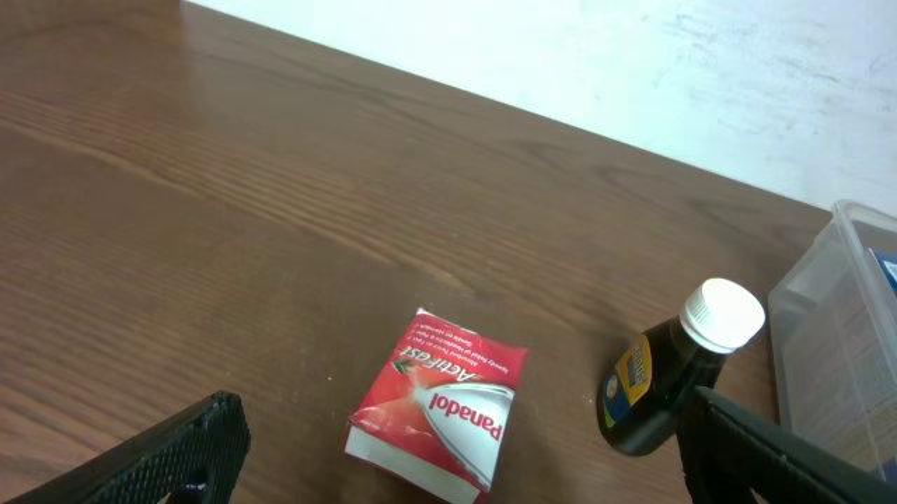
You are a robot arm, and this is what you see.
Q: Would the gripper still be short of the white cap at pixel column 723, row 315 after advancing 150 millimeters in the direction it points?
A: no
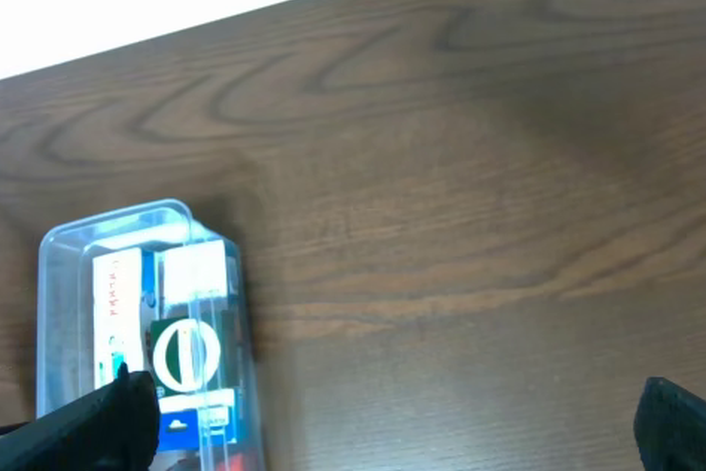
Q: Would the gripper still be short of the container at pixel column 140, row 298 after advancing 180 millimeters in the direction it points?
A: yes
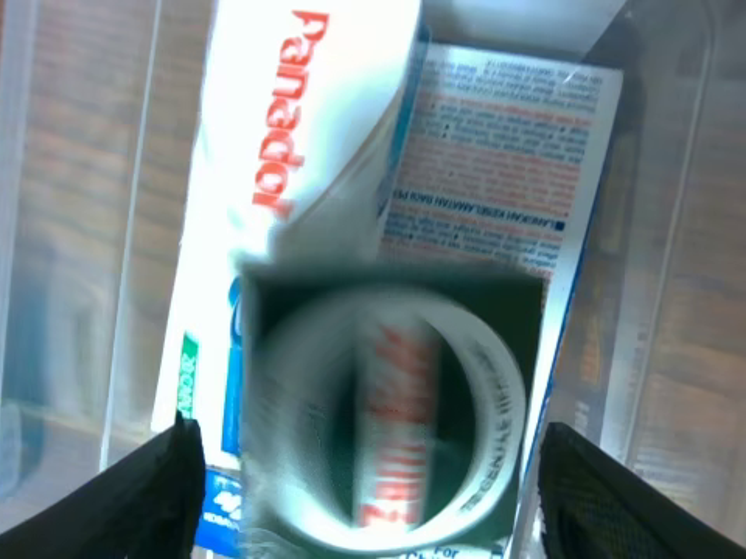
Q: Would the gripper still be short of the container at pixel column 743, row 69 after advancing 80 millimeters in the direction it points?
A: yes
